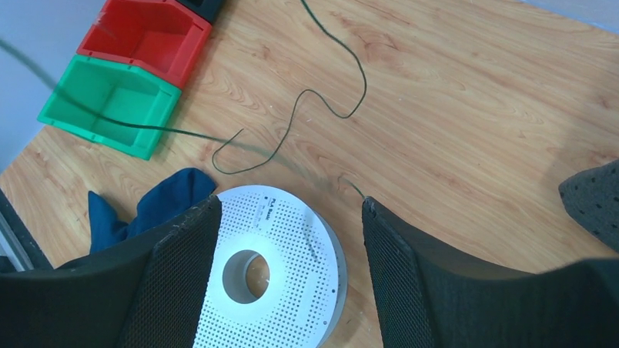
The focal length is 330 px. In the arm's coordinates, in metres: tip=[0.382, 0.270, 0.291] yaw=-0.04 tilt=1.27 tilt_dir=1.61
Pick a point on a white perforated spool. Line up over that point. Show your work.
White perforated spool: at (271, 225)
Spot straight below the gripper: (355, 262)
Offset right in the picture ≈ -0.081 m
Offset up in the picture ≈ 0.035 m
Picture right, in the arm's axes = (cos(yaw), sin(yaw)) = (cos(-0.04), sin(-0.04)) = (0.999, -0.040)
Picture up, in the arm's axes = (-sin(yaw), cos(yaw)) = (0.040, 0.999)
Move = offset right * picture right + offset up * picture up = -0.081 * (0.999, -0.040) + 0.035 * (0.040, 0.999) = (-0.080, 0.038) m
New position = tip + move = (0.382, 0.270) + (-0.080, 0.038) = (0.302, 0.308) m
Distance to move = sqrt((-0.080)^2 + 0.038^2) = 0.089 m
Lined up before the move (within 0.02 m)? 0.089 >= 0.02, so no
